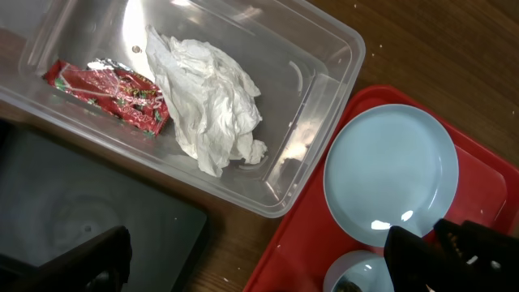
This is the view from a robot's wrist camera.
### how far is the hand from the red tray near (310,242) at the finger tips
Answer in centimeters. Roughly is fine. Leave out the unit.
28

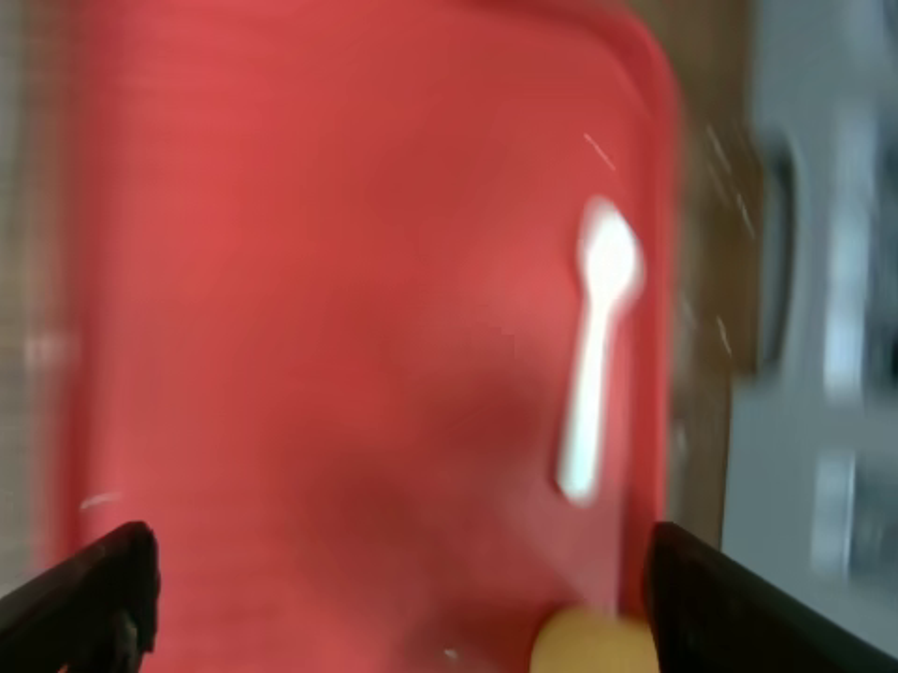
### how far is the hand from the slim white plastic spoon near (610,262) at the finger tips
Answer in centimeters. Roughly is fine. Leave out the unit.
27

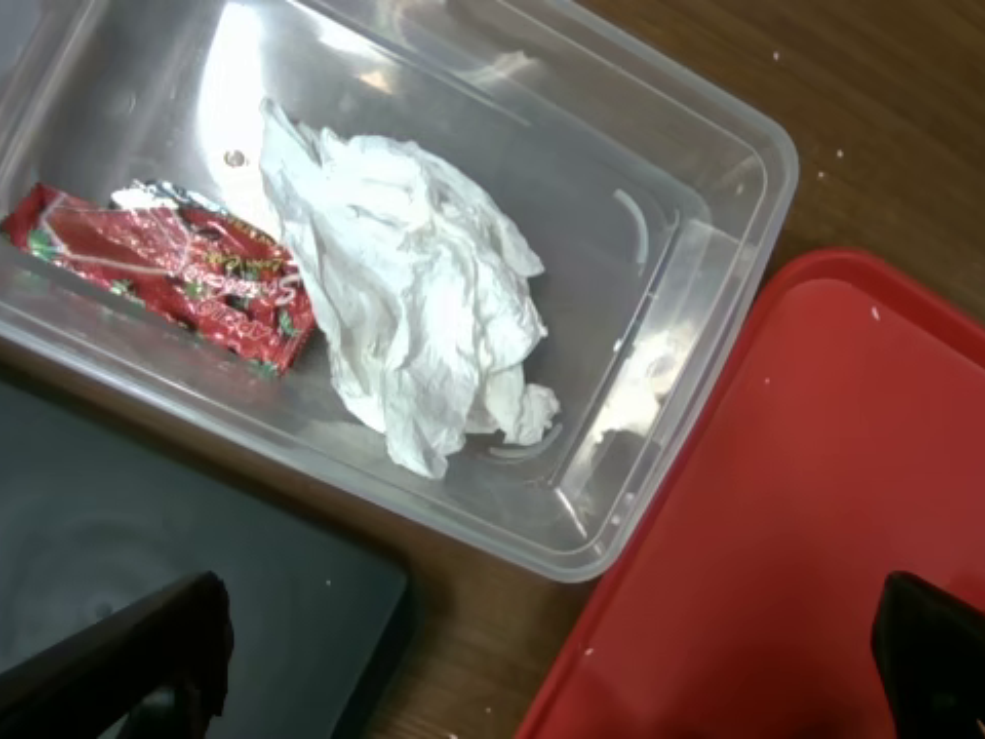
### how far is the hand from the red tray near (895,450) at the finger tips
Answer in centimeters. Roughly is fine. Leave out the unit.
33

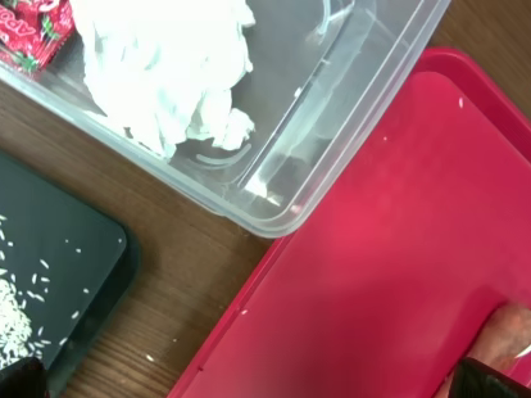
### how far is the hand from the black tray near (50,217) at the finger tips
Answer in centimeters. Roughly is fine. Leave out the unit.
22

